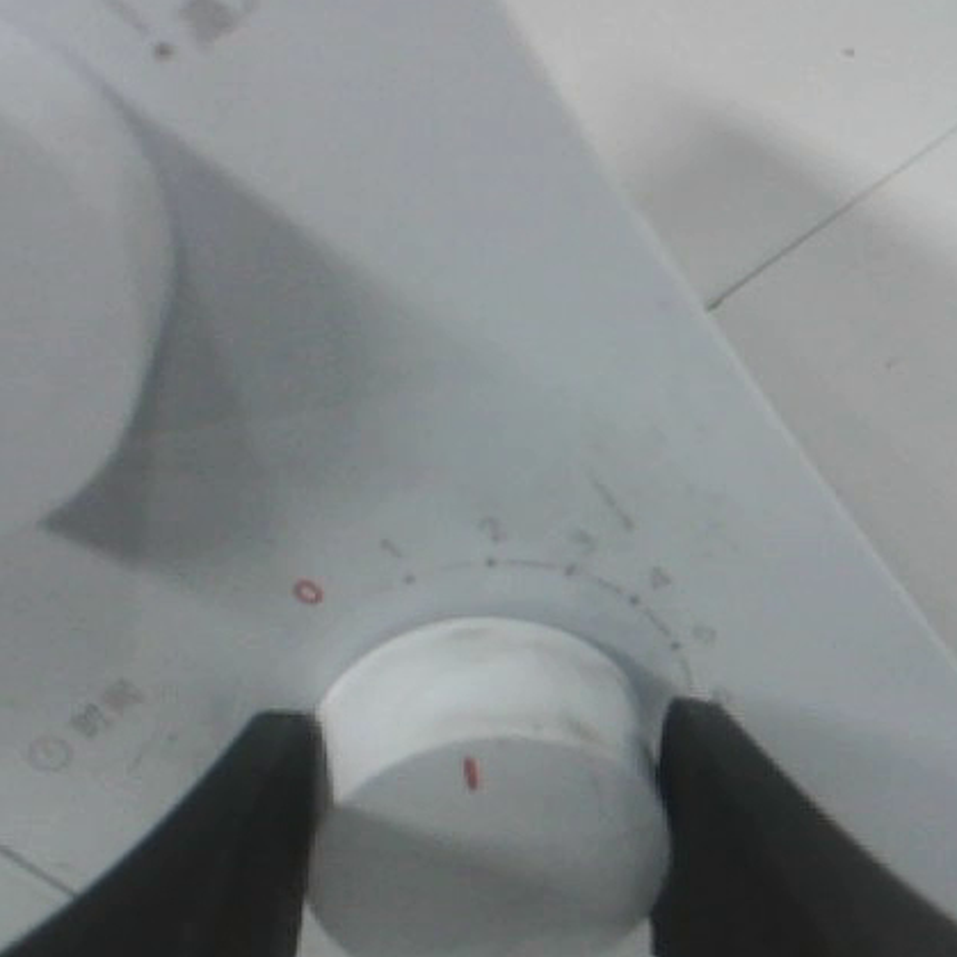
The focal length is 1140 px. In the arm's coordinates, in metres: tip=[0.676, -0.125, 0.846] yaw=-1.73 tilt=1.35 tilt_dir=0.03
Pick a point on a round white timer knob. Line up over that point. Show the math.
Round white timer knob: pixel (494, 841)
Going straight down, the gripper lands at: (471, 792)
Error right in the picture ≈ 0.006 m
Error up in the picture ≈ -0.010 m
Picture right, in the arm's axes = (cos(yaw), sin(yaw)) = (cos(-1.73), sin(-1.73)) = (-0.159, -0.987)
Picture up, in the arm's axes = (-sin(yaw), cos(yaw)) = (0.987, -0.159)
Move = error right · picture right + error up · picture up = 0.006 · (-0.159, -0.987) + (-0.010) · (0.987, -0.159) = (-0.011, -0.004) m
New position = tip + move = (0.676, -0.125) + (-0.011, -0.004) = (0.665, -0.129) m
Distance to move = √((-0.011)² + (-0.004)²) = 0.012 m
Already lined up (within 0.02 m)? 0.012 < 0.02, so yes
